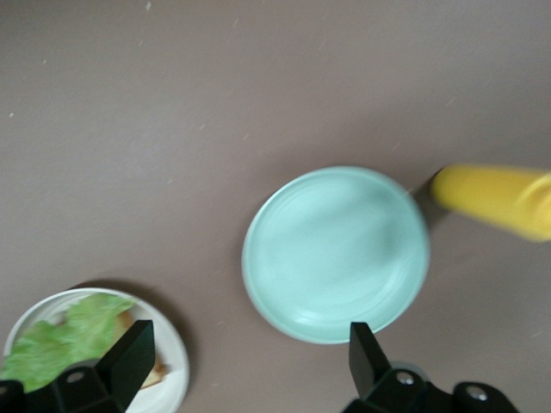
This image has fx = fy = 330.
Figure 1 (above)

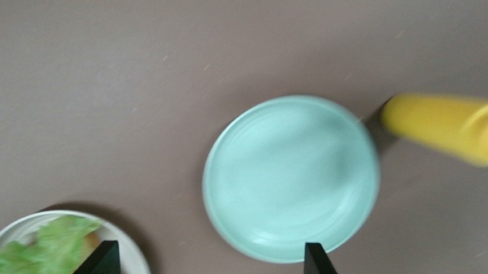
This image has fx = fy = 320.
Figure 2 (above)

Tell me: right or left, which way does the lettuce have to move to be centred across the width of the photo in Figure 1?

right

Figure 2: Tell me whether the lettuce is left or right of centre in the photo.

left

